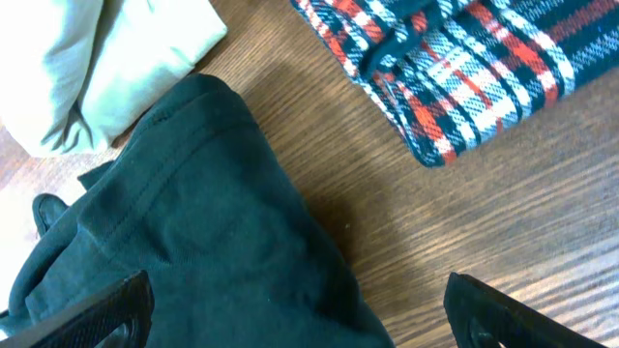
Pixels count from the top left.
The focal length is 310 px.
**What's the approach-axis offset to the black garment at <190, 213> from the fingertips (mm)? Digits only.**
46

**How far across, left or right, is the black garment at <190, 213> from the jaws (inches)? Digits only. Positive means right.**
-2.0

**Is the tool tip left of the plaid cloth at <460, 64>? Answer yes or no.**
Yes

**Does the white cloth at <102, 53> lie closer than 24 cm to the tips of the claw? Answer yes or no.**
Yes

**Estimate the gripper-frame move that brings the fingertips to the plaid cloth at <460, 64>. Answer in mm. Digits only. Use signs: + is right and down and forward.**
[55, -60, 45]

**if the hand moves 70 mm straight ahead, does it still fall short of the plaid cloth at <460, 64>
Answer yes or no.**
No

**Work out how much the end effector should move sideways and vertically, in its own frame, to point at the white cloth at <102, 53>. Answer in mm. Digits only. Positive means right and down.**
[-124, -59]

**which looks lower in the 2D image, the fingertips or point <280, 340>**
Point <280, 340>

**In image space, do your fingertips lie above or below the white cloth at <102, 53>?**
Below

